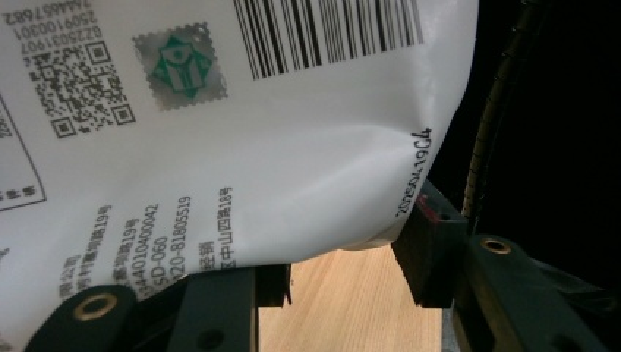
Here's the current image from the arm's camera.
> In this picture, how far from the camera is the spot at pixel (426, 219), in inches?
2.9 in.
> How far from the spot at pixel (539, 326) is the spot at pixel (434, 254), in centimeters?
2.5 cm.
